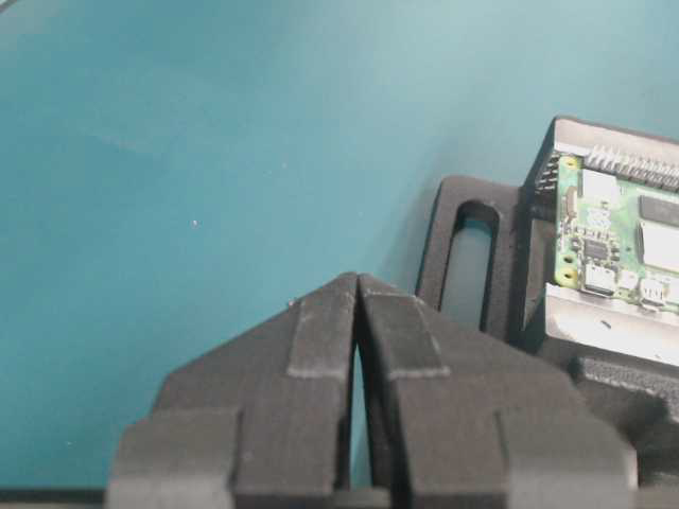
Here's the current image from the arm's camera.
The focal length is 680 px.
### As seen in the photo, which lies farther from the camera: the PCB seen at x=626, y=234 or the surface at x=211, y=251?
the surface at x=211, y=251

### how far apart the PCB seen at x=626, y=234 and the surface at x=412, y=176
roughly 4.2 inches

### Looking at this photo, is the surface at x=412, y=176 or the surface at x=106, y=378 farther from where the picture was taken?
the surface at x=412, y=176

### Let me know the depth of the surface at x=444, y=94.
roughly 13.1 inches

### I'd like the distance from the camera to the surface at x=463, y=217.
roughly 11.2 inches

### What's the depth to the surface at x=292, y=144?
roughly 12.0 inches

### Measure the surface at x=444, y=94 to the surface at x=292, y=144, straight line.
roughly 3.3 inches

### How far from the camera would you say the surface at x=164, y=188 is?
roughly 11.1 inches

